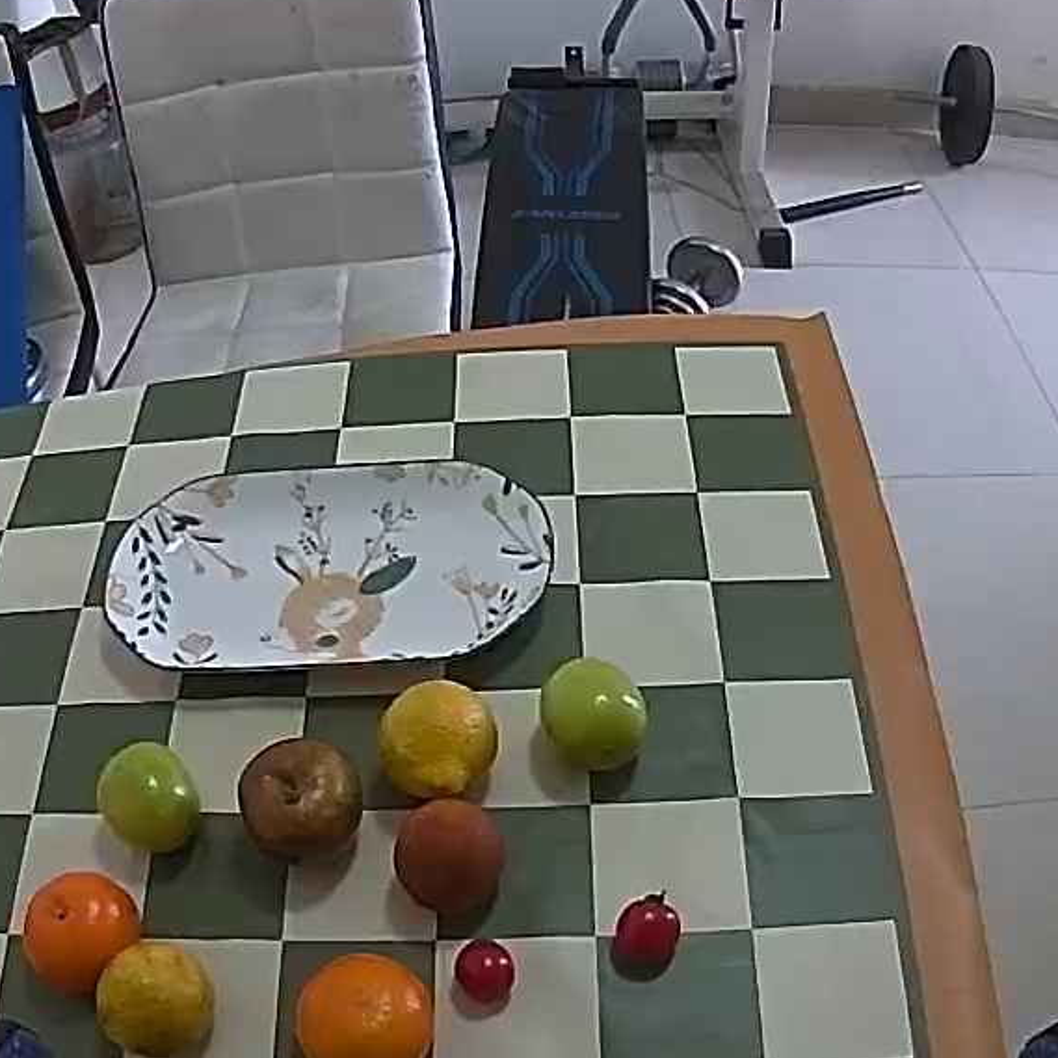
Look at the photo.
Q1. If a sheet slid horizontally across the camera's lens and covered the small yellow fruit located at <432, 740> before the reddish fruit located at <649, 926>, which side did it come in from, left or right?
A1. left

Q2. Does the small yellow fruit located at <432, 740> need a bigger clear spot on the shelf than the oval patterned plate located at <370, 556> before the robot sets it down?
A2. no

Q3. Would the small yellow fruit located at <432, 740> take up less room on the table than the oval patterned plate located at <370, 556>?
A3. yes

Q4. If a visual-servo error is the small yellow fruit located at <432, 740>'s pixel position minus the reddish fruit located at <649, 926>'s, does the x part of that error point right or left?
A4. left

Q5. After a quarter turn to the right, which edge would the oval patterned plate located at <370, 556> be closer to, the top or bottom?
A5. top

